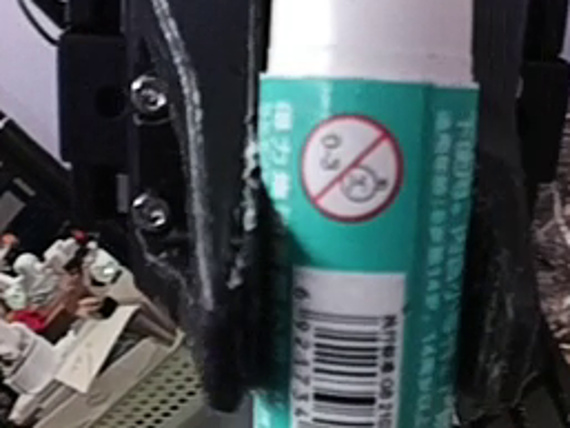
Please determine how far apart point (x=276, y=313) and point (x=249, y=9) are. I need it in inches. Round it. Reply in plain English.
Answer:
The Euclidean distance from point (x=276, y=313) to point (x=249, y=9) measures 2 inches.
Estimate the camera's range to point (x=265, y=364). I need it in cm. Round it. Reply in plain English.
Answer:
In camera coordinates, point (x=265, y=364) has a depth of 8 centimeters.
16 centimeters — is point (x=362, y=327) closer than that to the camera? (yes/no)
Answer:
yes
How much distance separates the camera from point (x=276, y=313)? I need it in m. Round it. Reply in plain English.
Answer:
The camera sees point (x=276, y=313) at a depth of 0.07 meters.
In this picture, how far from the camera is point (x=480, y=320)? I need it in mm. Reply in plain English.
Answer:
In this image, the depth of point (x=480, y=320) is roughly 77 millimeters.
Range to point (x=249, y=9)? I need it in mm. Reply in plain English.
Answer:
The distance between the lens and point (x=249, y=9) is 104 millimeters.
